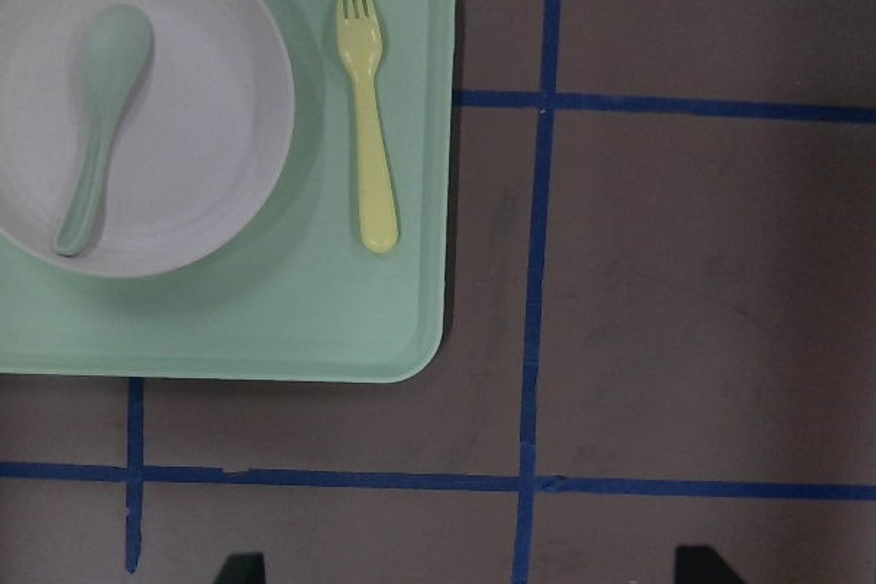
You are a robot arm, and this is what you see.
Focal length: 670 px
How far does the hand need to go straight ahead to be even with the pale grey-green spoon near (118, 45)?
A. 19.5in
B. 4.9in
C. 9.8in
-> C. 9.8in
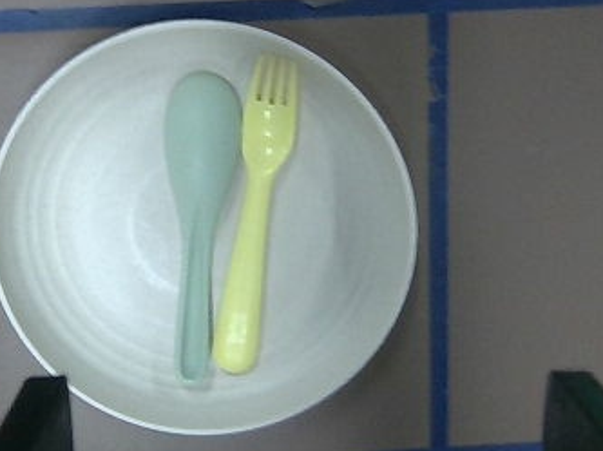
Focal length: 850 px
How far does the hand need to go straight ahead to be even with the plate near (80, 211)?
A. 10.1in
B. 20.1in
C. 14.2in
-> A. 10.1in
